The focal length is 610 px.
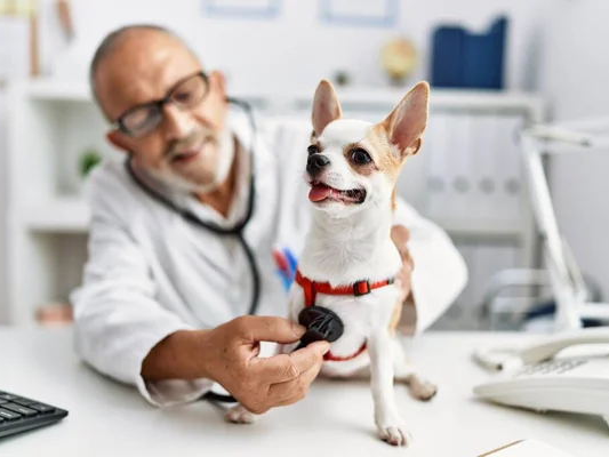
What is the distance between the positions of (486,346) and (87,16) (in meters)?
2.21

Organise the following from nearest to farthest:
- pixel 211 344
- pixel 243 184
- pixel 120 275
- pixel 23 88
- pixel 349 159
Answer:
pixel 349 159 < pixel 211 344 < pixel 120 275 < pixel 243 184 < pixel 23 88

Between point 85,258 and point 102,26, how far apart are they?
0.99m

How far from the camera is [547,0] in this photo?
8.43 feet

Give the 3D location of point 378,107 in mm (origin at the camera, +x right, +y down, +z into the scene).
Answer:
(293, -475, 2390)

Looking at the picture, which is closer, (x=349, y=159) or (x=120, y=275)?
(x=349, y=159)

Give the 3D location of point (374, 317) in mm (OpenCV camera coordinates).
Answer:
(77, 97, 667)

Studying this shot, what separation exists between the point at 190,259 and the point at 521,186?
5.28ft

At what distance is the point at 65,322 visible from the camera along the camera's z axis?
2.28 m

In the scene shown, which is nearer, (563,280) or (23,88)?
(563,280)

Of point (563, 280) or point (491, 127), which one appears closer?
point (563, 280)

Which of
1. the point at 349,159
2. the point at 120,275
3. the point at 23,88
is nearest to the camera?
the point at 349,159

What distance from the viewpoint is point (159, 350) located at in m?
0.84

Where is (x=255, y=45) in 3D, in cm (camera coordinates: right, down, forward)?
(-21, -78, 259)

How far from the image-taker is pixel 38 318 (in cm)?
234

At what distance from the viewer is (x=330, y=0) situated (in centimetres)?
257

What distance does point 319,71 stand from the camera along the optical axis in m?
2.61

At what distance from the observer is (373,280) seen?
66cm

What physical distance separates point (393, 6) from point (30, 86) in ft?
4.91

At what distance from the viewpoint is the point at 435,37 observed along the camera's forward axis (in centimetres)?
240

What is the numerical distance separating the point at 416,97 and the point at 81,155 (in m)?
2.22

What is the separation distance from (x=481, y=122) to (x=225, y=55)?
43.3 inches

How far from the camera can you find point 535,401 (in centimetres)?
76
